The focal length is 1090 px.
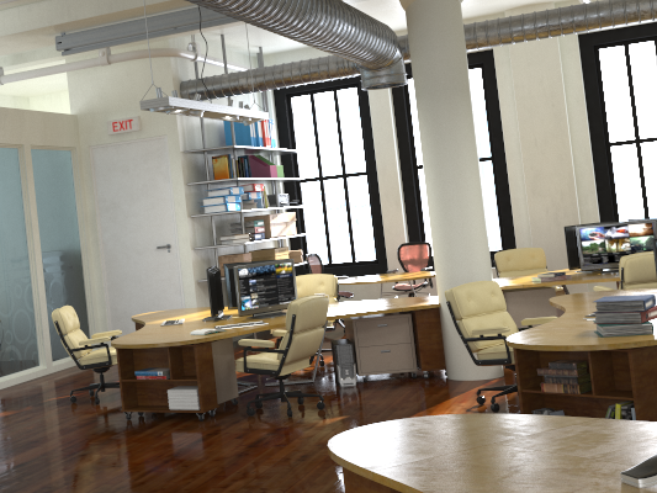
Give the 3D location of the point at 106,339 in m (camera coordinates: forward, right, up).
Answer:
(11.11, -2.24, -0.97)

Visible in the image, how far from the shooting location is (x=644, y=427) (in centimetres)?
492

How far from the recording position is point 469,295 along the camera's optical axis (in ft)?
32.0

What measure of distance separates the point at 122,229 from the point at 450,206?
18.9 ft

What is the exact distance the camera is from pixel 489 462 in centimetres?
442

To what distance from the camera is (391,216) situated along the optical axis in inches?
711

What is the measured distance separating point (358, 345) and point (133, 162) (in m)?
5.24

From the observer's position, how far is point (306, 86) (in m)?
18.5

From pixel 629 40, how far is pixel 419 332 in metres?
7.83

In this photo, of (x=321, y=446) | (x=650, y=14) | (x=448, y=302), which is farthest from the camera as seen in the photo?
(x=650, y=14)

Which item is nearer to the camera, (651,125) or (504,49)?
(504,49)

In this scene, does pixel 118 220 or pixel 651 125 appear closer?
pixel 118 220

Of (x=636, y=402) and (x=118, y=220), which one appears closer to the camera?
(x=636, y=402)

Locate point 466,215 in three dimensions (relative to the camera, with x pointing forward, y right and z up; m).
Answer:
(11.11, 1.27, 0.31)

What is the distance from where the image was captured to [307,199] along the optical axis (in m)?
24.1

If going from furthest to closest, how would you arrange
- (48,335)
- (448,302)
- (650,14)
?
(48,335) > (650,14) > (448,302)

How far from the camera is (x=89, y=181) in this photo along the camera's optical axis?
15346mm

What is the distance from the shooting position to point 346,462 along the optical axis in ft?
15.0

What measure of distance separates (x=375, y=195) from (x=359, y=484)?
13.7 metres

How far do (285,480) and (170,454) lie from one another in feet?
4.48

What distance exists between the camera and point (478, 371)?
36.6 feet

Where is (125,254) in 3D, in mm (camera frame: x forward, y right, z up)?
(15297, -2818, -127)

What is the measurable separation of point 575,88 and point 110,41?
25.5 feet
